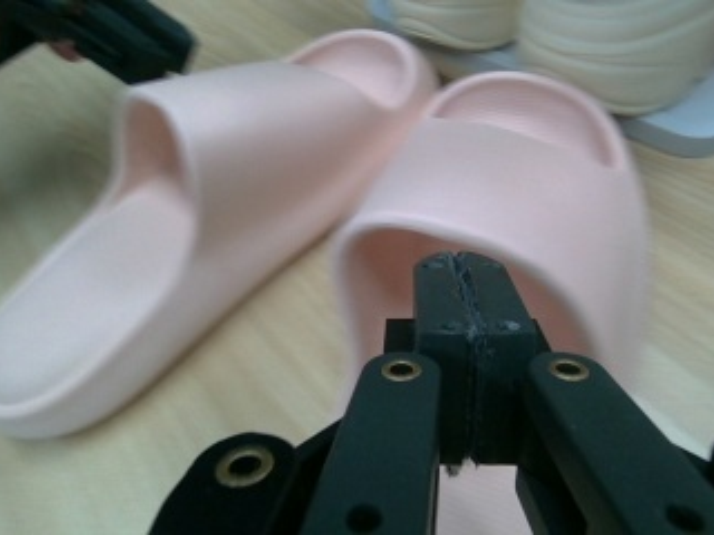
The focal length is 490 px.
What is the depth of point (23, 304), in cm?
22.4
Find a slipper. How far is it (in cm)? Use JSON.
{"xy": [255, 143], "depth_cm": 18.2}
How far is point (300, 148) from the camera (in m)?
0.20
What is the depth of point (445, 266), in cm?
11.0
